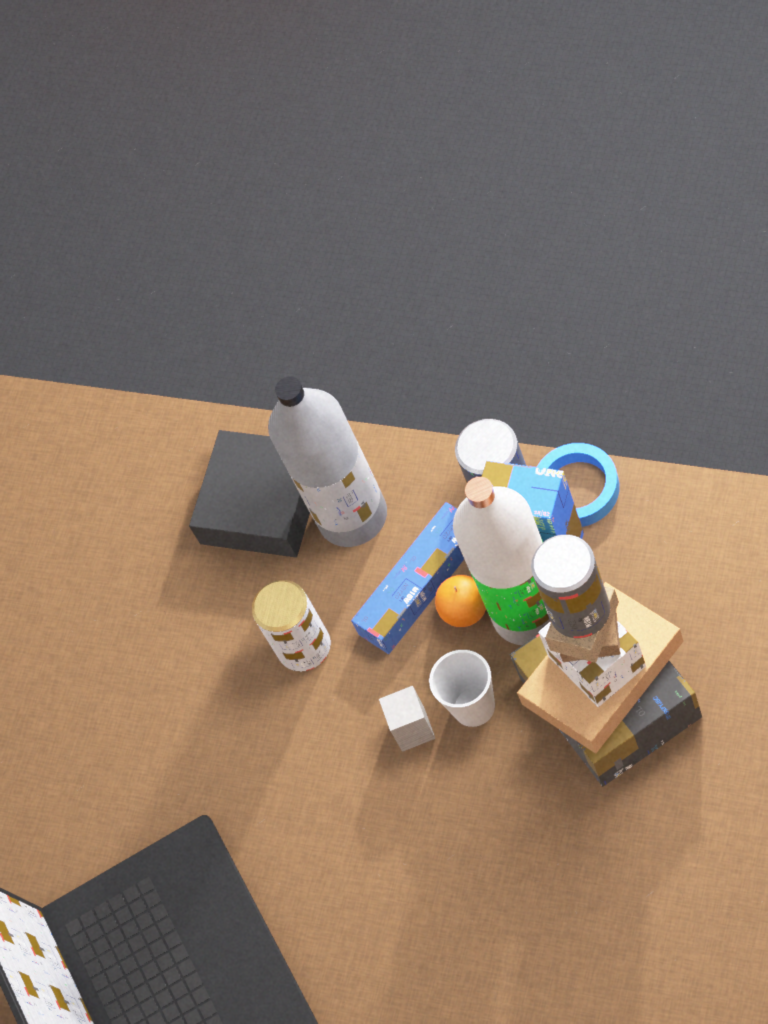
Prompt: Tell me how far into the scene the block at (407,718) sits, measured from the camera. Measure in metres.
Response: Roughly 2.95 m

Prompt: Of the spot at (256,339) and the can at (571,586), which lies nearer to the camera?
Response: The can at (571,586)

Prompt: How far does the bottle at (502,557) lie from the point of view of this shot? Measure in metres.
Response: Roughly 2.83 m

